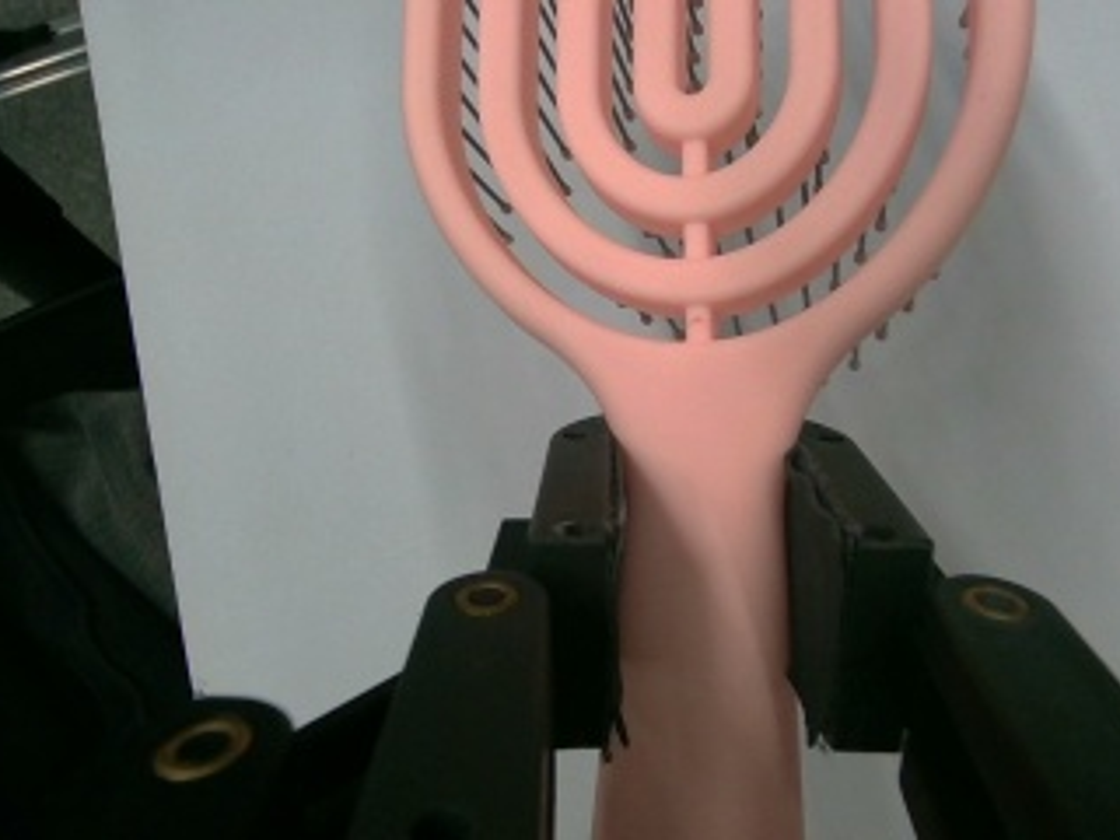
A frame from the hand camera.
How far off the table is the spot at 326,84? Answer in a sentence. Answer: It's 0.0 cm up.
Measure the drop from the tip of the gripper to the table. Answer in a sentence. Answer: The drop is 4.5 cm.
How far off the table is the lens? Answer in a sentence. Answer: The camera is at 15.6 cm.
